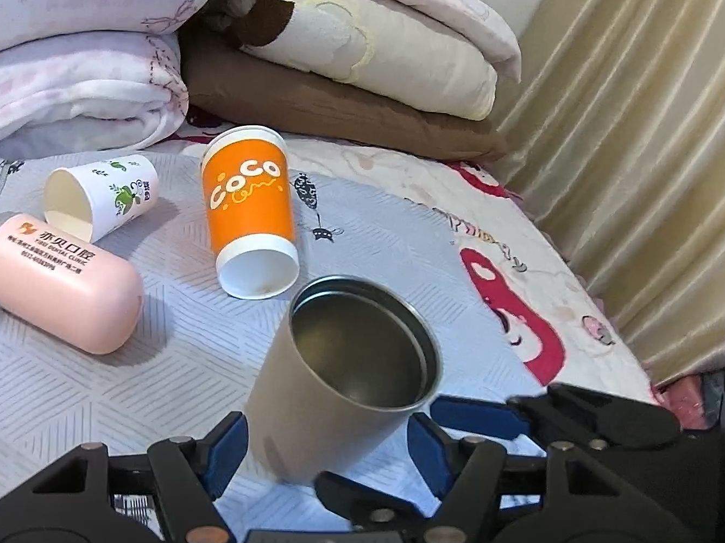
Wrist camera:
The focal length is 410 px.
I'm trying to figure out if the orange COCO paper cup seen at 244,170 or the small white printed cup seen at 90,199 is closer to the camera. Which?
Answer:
the small white printed cup
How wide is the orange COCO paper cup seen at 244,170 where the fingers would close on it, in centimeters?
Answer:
6.5 centimeters
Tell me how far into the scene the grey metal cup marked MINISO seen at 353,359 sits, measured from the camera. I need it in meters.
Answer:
0.194 meters
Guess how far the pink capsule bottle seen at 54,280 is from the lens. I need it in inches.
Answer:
7.5 inches
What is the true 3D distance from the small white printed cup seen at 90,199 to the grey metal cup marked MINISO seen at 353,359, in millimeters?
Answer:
204 millimeters
